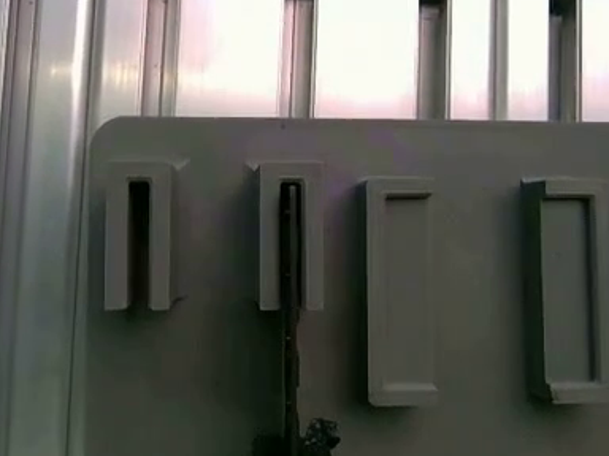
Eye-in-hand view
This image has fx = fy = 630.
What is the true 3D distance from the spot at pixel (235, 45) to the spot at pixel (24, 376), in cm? 11.0 centimetres
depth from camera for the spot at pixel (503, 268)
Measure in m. 0.183 metres
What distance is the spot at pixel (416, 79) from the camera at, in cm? 18.5 centimetres
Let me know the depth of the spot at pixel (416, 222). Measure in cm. 17.1 centimetres
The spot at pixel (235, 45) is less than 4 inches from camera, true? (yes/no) no
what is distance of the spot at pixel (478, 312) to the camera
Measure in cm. 18.2 centimetres
